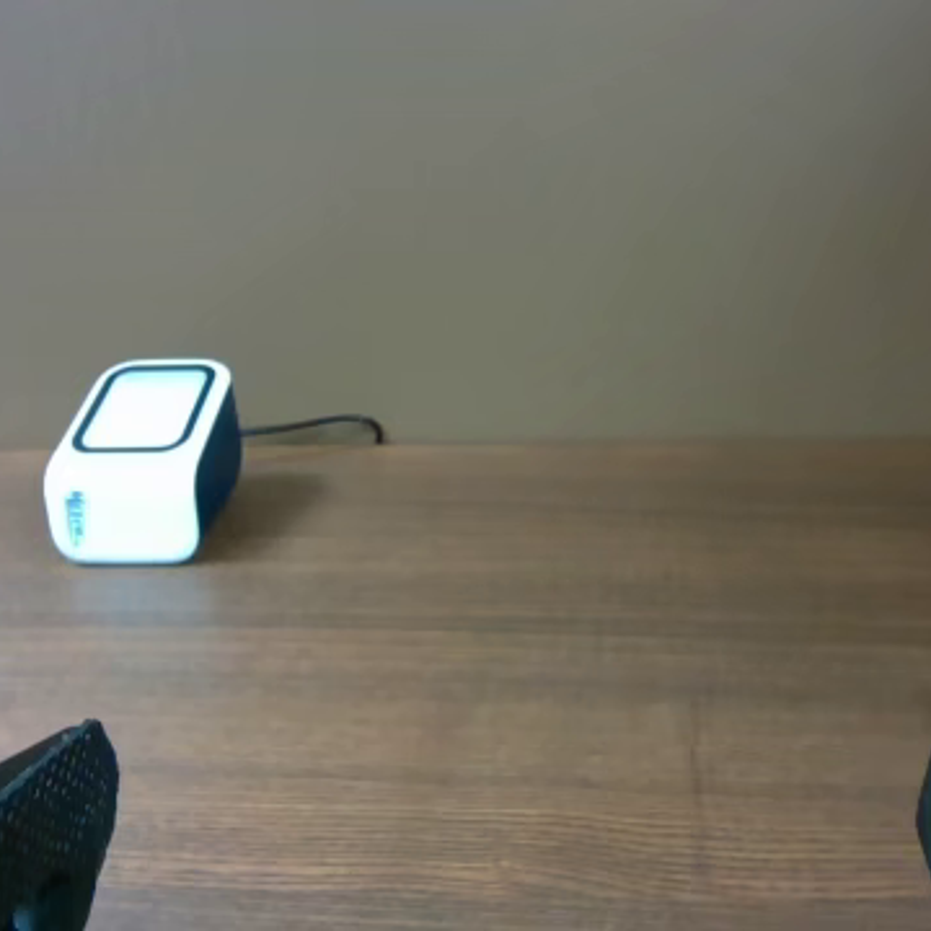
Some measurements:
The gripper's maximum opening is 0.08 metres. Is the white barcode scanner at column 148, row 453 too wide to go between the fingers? yes
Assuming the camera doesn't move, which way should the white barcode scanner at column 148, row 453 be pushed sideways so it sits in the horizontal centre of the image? right
